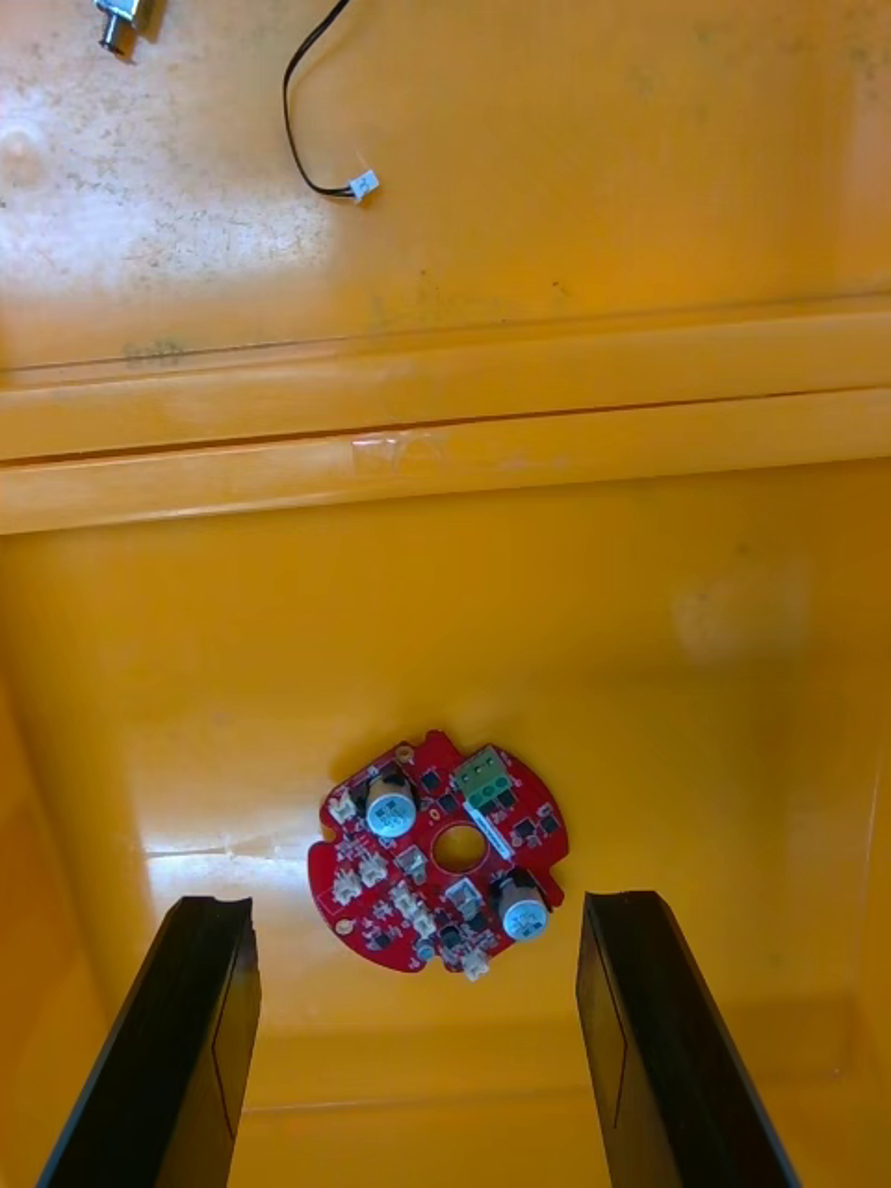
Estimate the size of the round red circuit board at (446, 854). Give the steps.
Physical size ≈ 9.1 cm
Edges: (335, 932), (546, 785)
Apparent size = sqrt((546 - 335)^2 + (932 - 785)^2) = 257 px
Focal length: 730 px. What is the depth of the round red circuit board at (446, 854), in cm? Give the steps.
Distance = focal length * physical size / apparent size = 730 * 9.1 / 257 = 25.8 cm
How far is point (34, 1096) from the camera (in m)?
0.24
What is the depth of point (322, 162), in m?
0.20
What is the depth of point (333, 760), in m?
0.26
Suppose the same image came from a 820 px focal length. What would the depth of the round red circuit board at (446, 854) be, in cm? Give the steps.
Distance = focal length * physical size / apparent size = 820 * 9.1 / 257 = 29.0 cm
